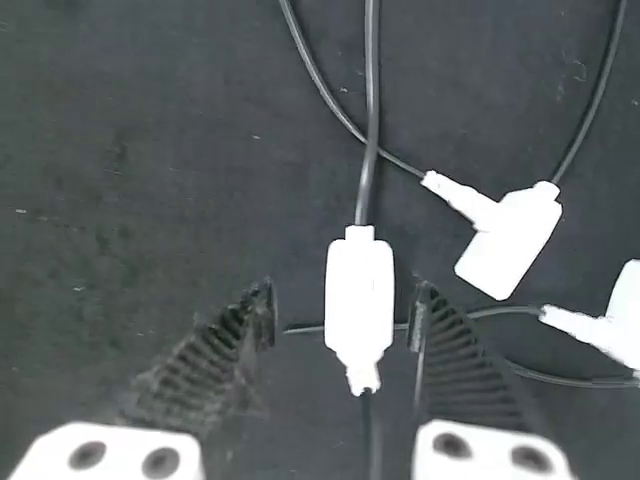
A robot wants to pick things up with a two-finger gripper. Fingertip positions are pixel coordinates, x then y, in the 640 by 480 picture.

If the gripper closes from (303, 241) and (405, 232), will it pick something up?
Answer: Yes

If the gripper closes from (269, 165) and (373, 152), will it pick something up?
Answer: No

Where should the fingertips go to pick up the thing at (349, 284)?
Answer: [[302, 291], [411, 293]]

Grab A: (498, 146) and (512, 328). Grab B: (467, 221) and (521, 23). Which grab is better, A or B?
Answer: A

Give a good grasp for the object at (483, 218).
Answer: [[486, 305], [503, 170]]

